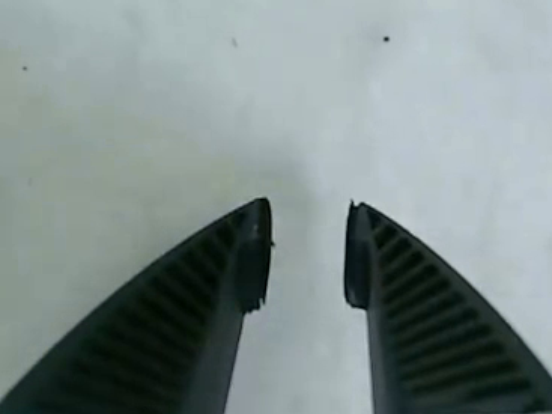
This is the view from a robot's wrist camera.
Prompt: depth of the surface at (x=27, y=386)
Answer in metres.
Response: 0.091 m.

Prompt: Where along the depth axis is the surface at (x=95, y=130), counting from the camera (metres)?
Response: 0.161 m.

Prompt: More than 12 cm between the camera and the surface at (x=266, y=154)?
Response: Yes.

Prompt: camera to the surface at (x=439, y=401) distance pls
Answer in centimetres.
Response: 9.0 cm.

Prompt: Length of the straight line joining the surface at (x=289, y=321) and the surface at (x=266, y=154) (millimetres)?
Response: 42 mm.

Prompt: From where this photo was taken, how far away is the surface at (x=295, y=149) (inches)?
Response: 6.6 in.

